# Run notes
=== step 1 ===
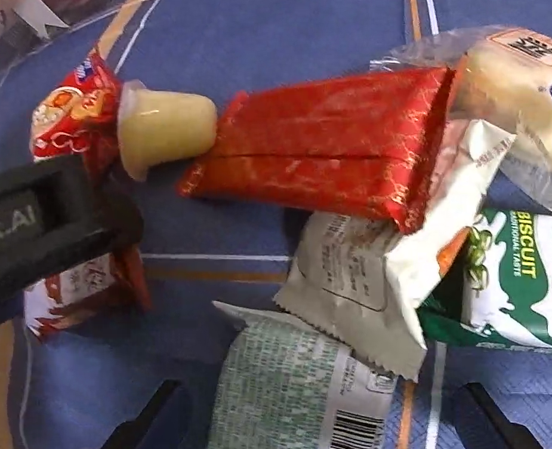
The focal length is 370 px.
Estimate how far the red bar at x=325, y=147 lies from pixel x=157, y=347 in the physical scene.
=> Roughly 10.1 centimeters.
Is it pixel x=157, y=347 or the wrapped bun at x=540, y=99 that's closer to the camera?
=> The wrapped bun at x=540, y=99.
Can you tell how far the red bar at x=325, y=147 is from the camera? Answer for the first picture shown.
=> Roughly 11.0 centimeters.
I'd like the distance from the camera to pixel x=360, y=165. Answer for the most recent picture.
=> Roughly 9.8 centimeters.
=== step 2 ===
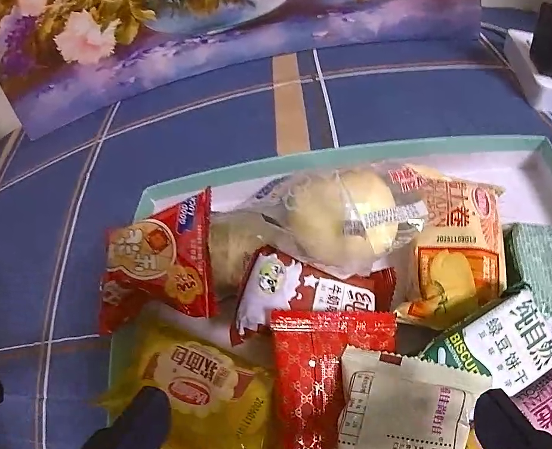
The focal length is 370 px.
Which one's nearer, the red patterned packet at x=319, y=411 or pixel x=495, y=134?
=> The red patterned packet at x=319, y=411.
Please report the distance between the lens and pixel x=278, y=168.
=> Roughly 24.5 centimeters.
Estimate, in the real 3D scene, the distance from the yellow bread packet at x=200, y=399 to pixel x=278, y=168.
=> Roughly 15.4 centimeters.
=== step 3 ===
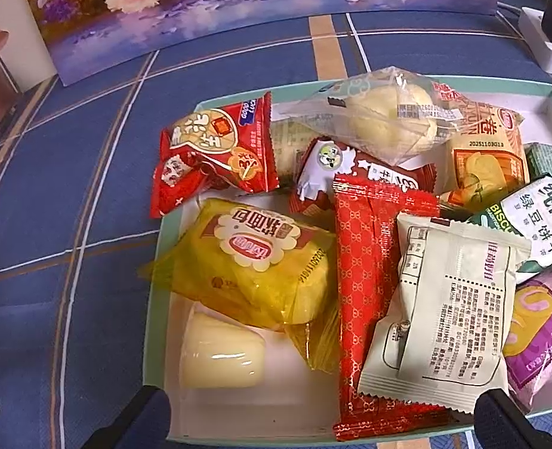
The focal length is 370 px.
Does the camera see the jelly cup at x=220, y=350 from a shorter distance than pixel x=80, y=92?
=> Yes.
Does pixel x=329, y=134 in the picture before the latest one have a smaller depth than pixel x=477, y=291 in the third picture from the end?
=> No.
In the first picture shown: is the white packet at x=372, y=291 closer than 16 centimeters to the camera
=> Yes.
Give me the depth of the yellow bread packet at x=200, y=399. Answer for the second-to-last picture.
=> Roughly 14.8 centimeters.
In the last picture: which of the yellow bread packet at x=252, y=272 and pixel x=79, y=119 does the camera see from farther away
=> Pixel x=79, y=119.
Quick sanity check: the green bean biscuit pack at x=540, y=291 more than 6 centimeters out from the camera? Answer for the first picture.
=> Yes.
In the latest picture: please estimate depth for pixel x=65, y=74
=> Roughly 44.0 centimeters.
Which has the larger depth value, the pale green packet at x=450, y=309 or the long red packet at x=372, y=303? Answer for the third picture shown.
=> The long red packet.
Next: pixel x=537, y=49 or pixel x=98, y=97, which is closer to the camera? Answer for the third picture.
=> Pixel x=537, y=49.
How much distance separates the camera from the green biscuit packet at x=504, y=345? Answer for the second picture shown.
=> Roughly 12.9 centimeters.
